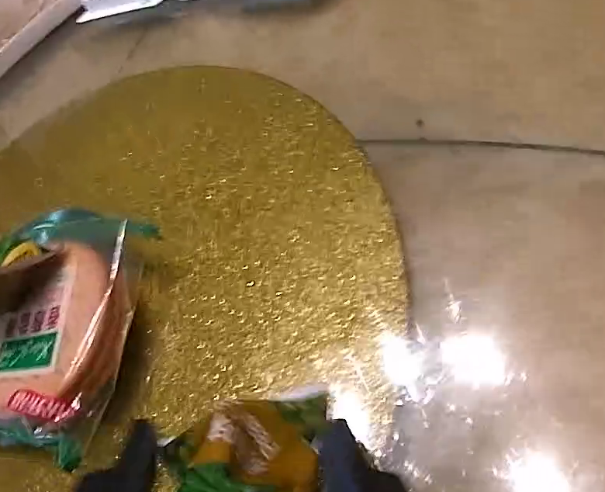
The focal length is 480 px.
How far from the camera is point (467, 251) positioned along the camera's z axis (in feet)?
0.560

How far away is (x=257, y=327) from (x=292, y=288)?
0.018m

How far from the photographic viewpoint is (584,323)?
14.4cm

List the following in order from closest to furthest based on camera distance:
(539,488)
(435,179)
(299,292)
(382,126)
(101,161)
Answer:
(539,488) < (299,292) < (435,179) < (382,126) < (101,161)

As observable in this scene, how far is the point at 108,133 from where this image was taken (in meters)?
0.248

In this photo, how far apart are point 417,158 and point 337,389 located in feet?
0.351

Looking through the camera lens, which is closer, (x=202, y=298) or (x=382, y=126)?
(x=202, y=298)

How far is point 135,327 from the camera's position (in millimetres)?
172

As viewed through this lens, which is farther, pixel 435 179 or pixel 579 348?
pixel 435 179

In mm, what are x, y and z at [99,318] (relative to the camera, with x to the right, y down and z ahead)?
(-67, 23, 147)

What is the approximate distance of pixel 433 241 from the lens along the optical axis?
17.6 cm

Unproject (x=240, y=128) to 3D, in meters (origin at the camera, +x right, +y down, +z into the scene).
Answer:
(-0.027, -0.054, 0.214)

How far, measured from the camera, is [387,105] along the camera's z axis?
219mm

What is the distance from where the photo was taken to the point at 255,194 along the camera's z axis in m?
0.190

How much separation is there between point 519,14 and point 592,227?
0.147m

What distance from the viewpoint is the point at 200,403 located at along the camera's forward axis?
14.9 centimetres

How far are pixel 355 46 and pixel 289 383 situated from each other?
0.190 meters

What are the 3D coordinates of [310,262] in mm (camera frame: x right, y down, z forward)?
(3, 6, 166)

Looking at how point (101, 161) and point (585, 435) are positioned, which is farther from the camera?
point (101, 161)

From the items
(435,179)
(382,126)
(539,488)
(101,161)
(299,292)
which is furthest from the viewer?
(101,161)

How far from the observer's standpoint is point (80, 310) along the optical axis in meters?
0.150

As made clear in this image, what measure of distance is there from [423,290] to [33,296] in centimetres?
14.6

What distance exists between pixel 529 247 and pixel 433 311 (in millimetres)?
46
